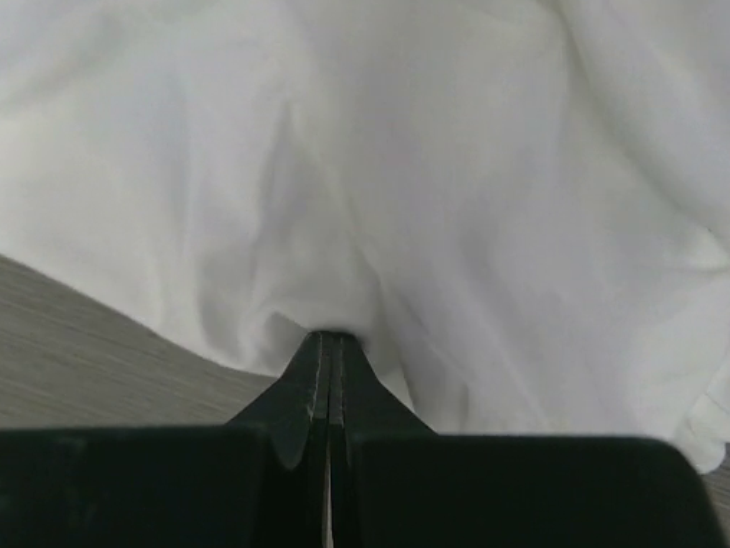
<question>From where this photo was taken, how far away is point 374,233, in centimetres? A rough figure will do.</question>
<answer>14 centimeters</answer>
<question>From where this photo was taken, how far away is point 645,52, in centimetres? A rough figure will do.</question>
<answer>12 centimeters</answer>
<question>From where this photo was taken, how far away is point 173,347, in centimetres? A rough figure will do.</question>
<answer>16 centimeters</answer>
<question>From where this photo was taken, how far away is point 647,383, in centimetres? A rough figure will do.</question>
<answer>15 centimeters</answer>
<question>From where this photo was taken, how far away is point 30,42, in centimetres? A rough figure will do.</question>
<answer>13 centimeters</answer>
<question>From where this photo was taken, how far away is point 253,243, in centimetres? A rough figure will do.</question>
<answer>14 centimeters</answer>
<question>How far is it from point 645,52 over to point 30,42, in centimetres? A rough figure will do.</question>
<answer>14 centimeters</answer>
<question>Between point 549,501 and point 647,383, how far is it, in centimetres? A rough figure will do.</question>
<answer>13 centimeters</answer>
